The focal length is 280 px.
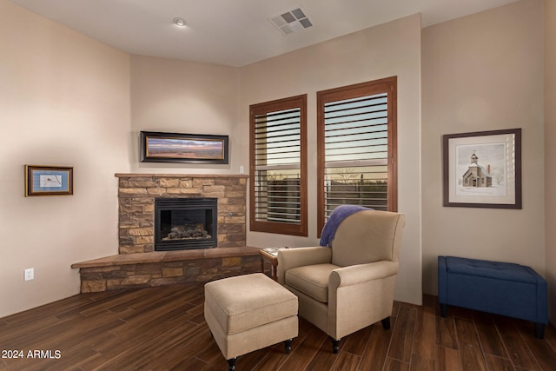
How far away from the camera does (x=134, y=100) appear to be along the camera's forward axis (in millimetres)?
3934

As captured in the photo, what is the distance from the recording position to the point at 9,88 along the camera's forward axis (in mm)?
2822

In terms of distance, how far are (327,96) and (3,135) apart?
11.4 ft

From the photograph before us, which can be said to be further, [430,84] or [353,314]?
[430,84]

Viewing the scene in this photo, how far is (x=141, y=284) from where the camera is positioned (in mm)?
3619

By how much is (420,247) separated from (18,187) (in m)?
4.24

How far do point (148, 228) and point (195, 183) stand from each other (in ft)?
2.81

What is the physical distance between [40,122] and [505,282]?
482 cm

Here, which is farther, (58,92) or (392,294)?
(58,92)

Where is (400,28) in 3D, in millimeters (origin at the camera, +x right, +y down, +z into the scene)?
(1352, -1730, 3117)

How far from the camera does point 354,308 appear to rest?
225cm

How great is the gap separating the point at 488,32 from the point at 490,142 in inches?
45.5

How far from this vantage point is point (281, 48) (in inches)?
150

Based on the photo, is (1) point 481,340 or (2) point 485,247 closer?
(1) point 481,340

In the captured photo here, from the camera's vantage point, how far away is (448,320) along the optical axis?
2.71 m

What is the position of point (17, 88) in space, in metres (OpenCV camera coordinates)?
(-2.65, -0.99, 2.88)

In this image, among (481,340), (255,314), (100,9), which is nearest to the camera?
(255,314)

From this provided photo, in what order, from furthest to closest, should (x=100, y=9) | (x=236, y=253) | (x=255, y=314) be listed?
(x=236, y=253)
(x=100, y=9)
(x=255, y=314)

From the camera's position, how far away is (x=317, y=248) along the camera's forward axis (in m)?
2.96

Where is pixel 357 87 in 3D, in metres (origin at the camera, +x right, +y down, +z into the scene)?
(0.95, -1.17, 3.38)

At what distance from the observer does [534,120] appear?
109 inches

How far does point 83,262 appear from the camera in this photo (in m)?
3.40

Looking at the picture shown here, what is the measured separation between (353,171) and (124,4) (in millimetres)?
3031
